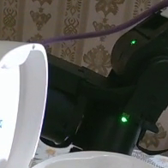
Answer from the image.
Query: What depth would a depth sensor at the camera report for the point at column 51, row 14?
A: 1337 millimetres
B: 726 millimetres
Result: B: 726 millimetres
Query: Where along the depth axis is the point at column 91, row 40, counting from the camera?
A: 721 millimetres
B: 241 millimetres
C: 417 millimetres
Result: A: 721 millimetres
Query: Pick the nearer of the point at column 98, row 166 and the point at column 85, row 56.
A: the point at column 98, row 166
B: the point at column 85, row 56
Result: A: the point at column 98, row 166
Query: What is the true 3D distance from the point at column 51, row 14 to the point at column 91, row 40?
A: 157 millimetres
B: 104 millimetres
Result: B: 104 millimetres
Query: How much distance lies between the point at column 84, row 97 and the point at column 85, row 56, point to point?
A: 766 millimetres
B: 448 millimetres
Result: B: 448 millimetres
